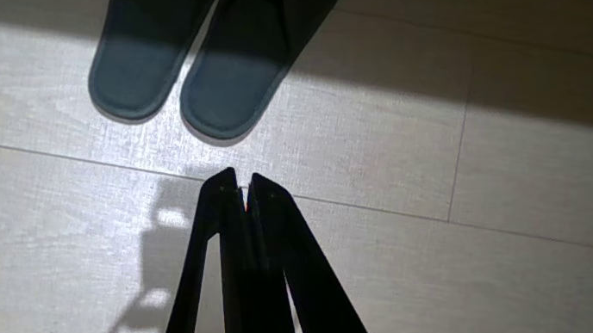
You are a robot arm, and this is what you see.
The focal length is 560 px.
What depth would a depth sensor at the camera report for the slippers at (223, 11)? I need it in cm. 55.0 cm
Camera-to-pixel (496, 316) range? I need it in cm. 60.5 cm
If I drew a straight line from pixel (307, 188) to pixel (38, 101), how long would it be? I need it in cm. 28.5 cm
